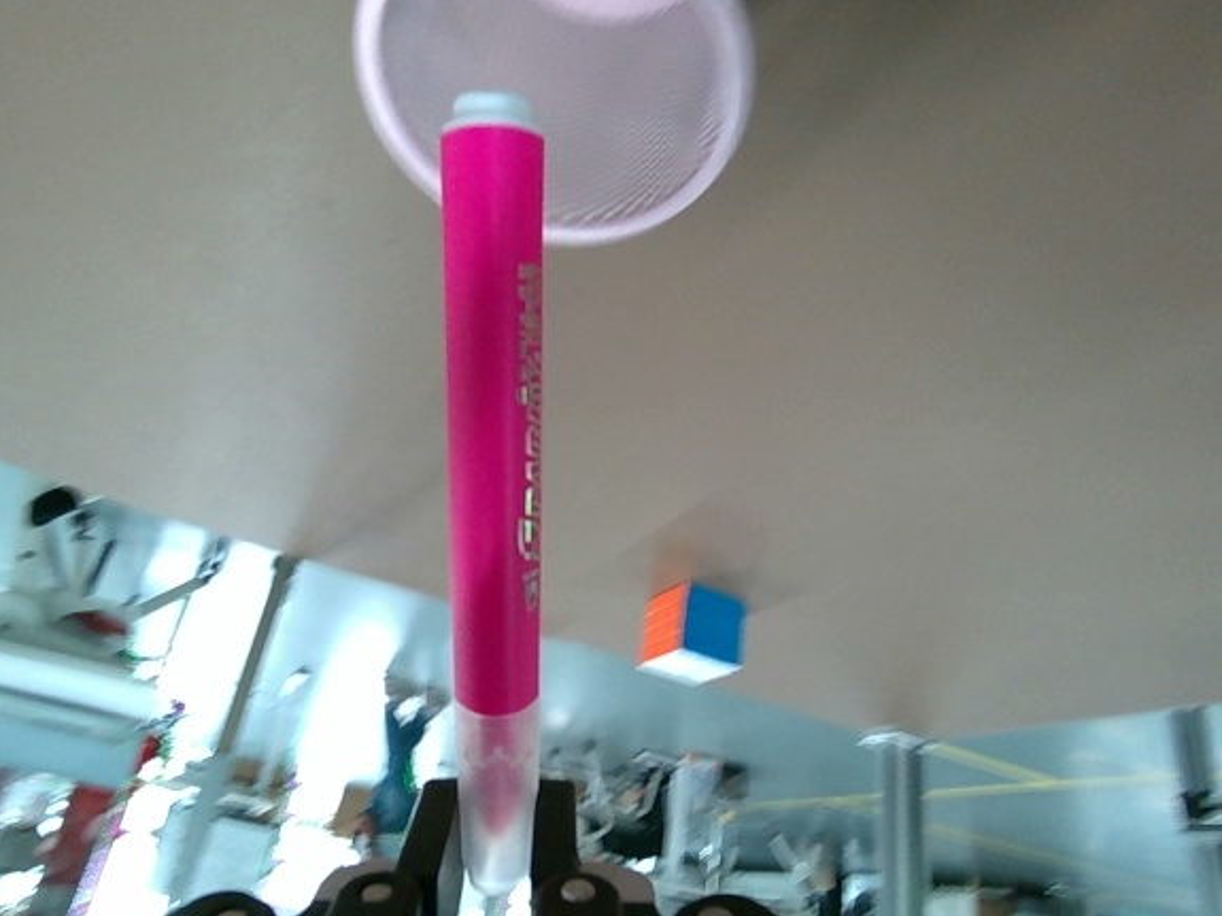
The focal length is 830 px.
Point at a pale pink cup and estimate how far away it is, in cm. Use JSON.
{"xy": [649, 126], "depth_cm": 22.7}
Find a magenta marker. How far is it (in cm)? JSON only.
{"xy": [496, 404], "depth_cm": 11.5}
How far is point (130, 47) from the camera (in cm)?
30.3
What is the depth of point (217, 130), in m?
0.333
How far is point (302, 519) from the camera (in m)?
0.718
